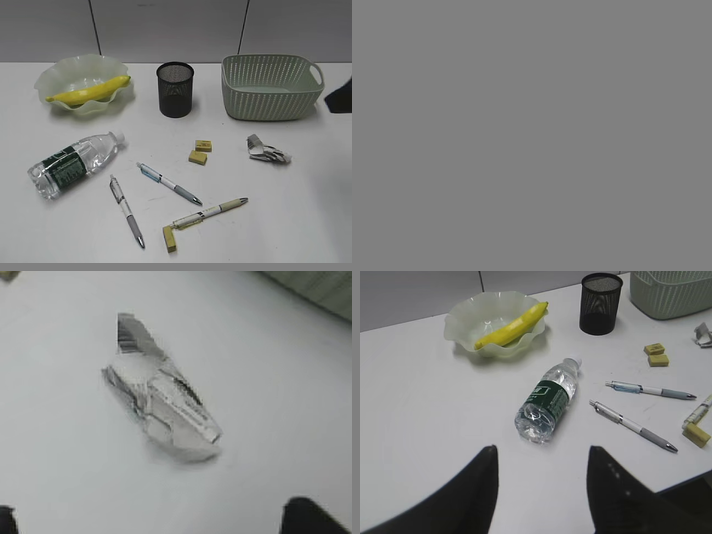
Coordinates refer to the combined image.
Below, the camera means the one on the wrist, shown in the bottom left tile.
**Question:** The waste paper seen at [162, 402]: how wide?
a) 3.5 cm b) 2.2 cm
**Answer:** a) 3.5 cm

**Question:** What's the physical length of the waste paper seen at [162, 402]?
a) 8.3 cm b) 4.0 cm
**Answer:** a) 8.3 cm

